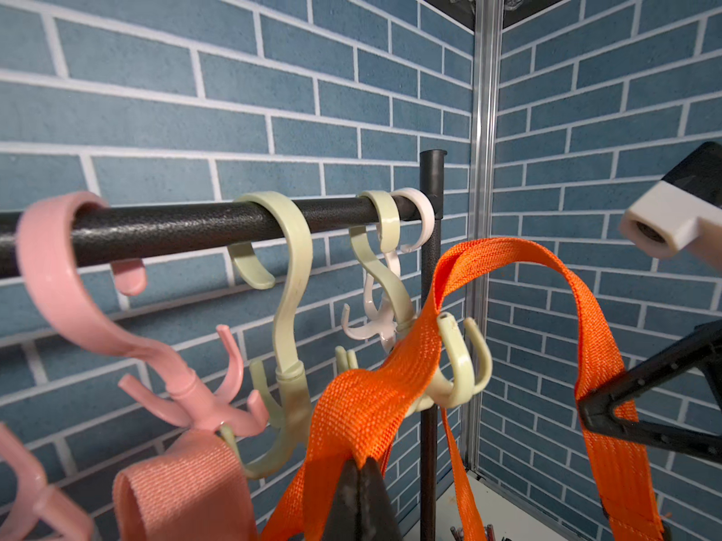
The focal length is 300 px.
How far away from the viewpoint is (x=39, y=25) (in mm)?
211

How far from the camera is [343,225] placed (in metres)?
0.167

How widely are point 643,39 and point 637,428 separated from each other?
1.661 feet

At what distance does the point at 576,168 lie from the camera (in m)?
0.485

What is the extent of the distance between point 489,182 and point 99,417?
632 millimetres

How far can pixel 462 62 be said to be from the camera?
20.65 inches

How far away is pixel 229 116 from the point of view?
0.294 metres

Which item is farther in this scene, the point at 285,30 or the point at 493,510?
the point at 493,510

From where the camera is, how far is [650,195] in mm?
153

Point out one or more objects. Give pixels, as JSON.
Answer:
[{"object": "prongs", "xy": [449, 338]}]

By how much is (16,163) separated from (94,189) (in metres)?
0.041

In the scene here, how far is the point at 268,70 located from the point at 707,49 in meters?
0.505

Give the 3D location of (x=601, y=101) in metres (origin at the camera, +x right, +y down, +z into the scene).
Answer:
(0.346, -0.226, 0.452)

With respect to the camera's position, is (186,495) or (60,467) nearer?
(186,495)

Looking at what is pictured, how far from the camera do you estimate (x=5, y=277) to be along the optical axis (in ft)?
0.284

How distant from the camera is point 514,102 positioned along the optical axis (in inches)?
21.15

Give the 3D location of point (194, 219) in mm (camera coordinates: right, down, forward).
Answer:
(-61, -17, 112)

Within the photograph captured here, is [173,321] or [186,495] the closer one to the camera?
[186,495]
